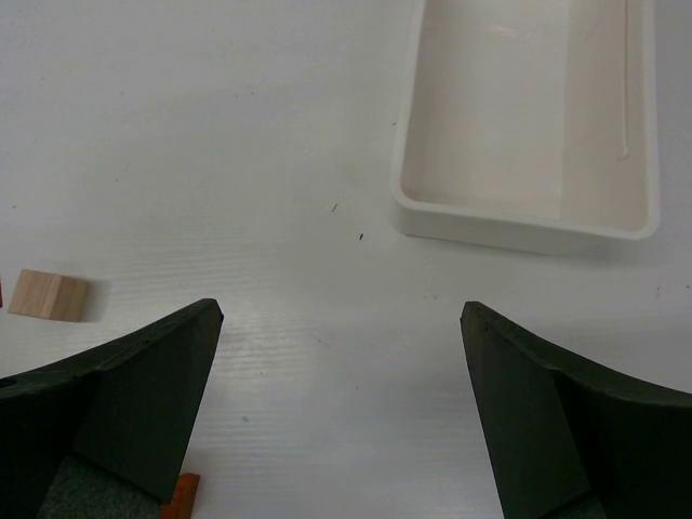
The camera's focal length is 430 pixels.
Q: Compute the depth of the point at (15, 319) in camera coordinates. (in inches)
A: 11.8 in
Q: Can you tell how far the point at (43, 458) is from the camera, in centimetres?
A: 6.8 cm
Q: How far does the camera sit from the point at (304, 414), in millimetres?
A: 285 mm
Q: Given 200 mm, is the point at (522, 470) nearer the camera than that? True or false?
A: True
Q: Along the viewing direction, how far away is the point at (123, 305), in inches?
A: 11.9 in
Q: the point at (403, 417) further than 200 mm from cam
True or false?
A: True
